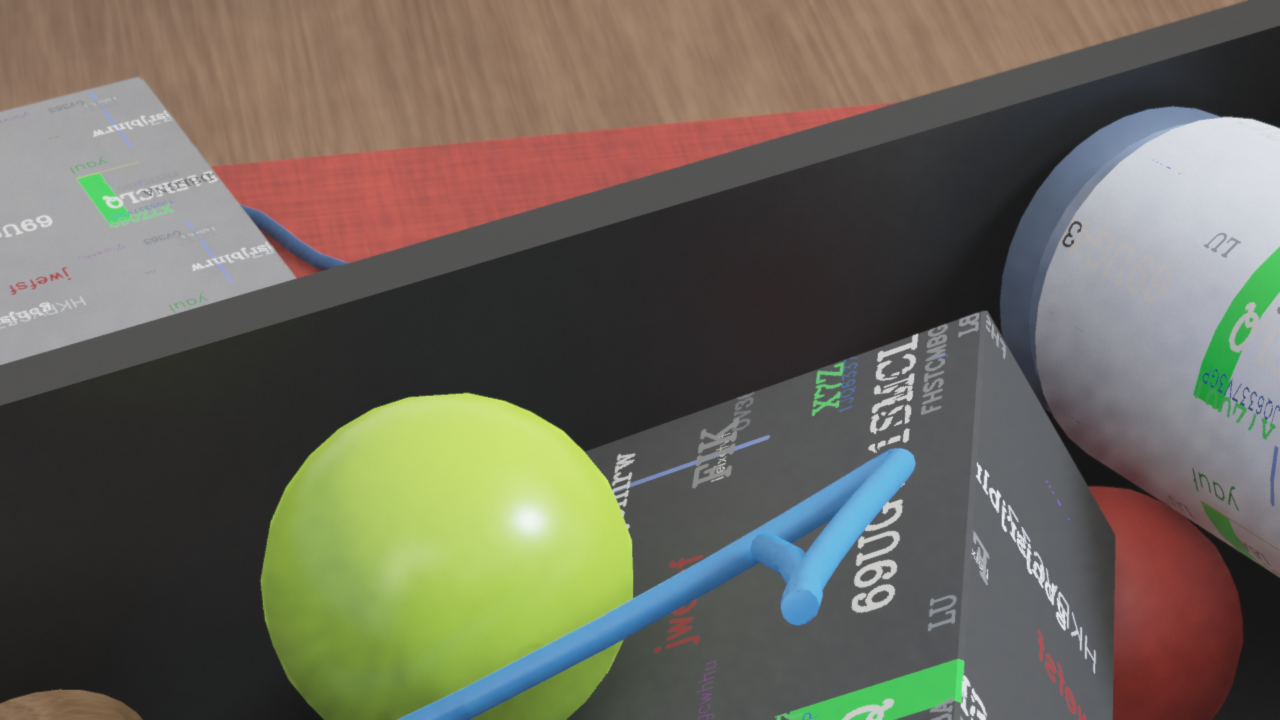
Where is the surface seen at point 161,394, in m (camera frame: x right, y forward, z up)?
(-0.090, 0.679, -0.006)

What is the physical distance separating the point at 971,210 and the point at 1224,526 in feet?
0.306

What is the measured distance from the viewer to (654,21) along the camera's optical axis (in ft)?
8.973

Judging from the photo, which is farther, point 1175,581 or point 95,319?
point 95,319

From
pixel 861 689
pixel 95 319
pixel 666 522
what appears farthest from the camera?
pixel 95 319

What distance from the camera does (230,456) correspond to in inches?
27.40

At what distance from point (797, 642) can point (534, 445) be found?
2.31 inches

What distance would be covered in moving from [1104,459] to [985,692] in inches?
5.67

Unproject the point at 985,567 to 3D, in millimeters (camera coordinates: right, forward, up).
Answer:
(61, 639, -37)

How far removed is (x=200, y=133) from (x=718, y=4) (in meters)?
0.422

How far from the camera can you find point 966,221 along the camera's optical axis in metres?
0.762

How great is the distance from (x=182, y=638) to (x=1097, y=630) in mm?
180

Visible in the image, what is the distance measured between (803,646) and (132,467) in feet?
0.452

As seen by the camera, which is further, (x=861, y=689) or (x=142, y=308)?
(x=142, y=308)

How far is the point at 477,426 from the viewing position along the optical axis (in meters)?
0.628

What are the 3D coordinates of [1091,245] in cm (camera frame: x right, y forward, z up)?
(9.2, 73.4, 2.3)

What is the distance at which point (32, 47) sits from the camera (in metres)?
2.689

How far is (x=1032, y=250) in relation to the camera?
753 mm

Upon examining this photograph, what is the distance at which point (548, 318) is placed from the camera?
718 mm

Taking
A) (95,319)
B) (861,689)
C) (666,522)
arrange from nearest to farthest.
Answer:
(861,689), (666,522), (95,319)

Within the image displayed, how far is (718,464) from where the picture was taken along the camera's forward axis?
0.695 m

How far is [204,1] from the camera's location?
108.11 inches

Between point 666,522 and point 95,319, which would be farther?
point 95,319
